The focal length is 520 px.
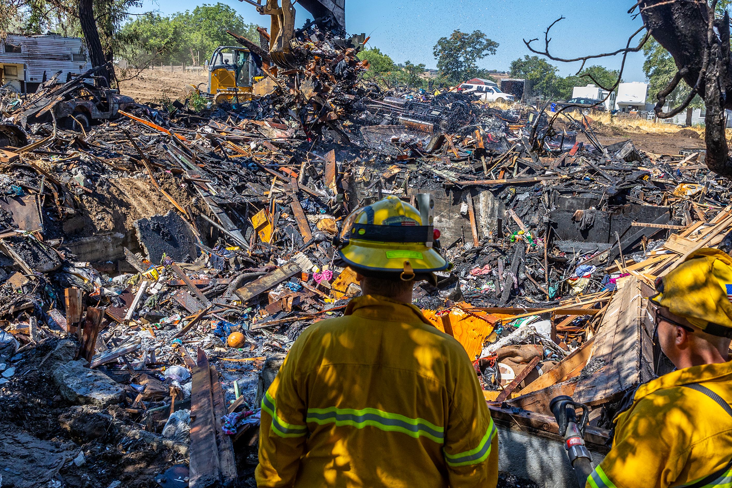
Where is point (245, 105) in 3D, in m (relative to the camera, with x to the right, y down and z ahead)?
(-3.88, -4.48, 17.02)

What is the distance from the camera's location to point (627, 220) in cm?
958

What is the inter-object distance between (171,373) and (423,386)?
518 cm

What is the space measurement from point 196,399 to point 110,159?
797cm

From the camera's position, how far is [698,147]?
68.0ft

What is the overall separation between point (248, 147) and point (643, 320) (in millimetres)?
11389

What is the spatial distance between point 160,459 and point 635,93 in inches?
2238

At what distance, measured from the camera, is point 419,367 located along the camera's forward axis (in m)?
1.57

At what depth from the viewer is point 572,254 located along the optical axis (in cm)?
957

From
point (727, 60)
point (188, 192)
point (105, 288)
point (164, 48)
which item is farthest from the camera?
point (164, 48)

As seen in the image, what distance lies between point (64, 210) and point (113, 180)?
152 cm

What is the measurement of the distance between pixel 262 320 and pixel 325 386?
266 inches

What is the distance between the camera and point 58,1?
18.1 m

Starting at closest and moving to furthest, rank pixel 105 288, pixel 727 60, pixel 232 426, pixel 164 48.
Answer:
pixel 727 60, pixel 232 426, pixel 105 288, pixel 164 48

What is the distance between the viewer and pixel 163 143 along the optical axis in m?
12.3

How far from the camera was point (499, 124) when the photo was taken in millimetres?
20942

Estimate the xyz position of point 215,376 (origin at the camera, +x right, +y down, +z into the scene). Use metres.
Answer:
(-1.43, 1.26, 5.01)

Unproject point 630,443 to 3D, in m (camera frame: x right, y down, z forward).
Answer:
(0.77, 0.58, 1.48)

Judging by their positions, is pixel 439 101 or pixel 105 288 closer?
pixel 105 288

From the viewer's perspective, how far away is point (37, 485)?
141 inches

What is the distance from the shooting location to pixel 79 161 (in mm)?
10286

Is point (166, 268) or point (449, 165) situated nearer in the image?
point (166, 268)

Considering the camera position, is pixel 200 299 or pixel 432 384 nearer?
pixel 432 384
